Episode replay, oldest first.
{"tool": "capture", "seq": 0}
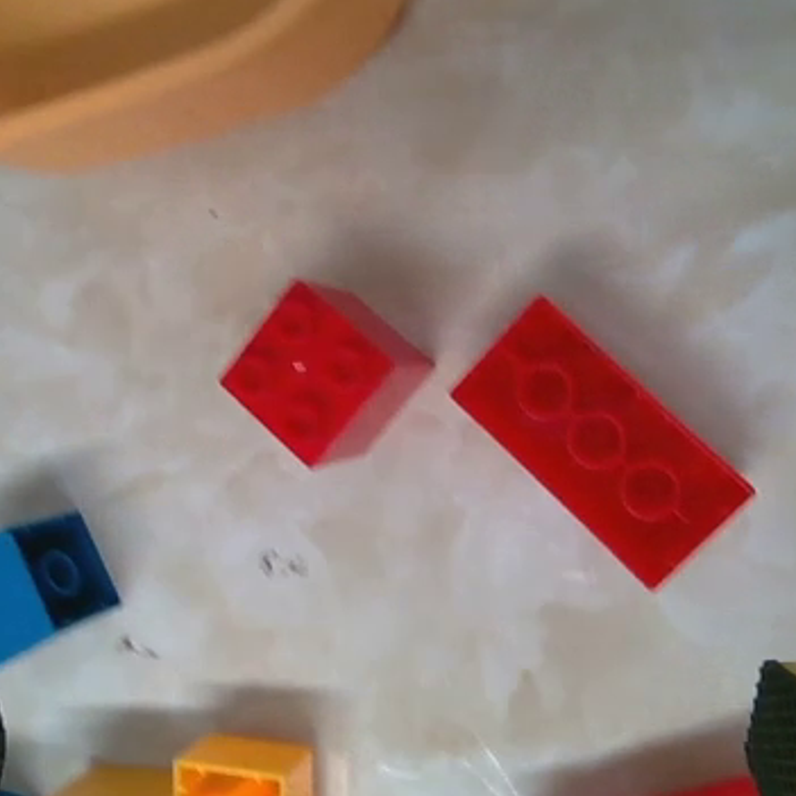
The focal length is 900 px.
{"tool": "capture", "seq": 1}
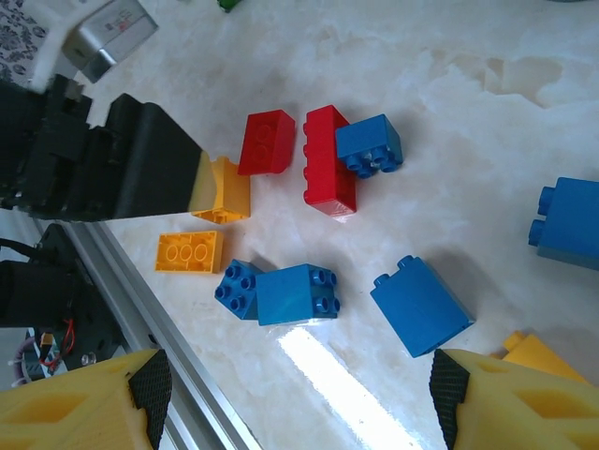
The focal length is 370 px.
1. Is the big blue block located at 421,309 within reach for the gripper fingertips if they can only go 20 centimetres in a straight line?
Yep.
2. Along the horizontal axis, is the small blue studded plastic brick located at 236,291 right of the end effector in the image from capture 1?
Nope.
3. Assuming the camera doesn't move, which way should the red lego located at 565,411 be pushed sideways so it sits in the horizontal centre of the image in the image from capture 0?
Left.
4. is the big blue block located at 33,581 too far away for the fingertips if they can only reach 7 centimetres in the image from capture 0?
Yep.
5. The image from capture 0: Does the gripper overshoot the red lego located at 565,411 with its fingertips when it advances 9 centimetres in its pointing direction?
Nope.
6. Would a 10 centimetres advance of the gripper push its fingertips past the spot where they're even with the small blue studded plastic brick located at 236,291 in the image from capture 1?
Nope.
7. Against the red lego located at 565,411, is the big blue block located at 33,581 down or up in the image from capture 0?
Down.
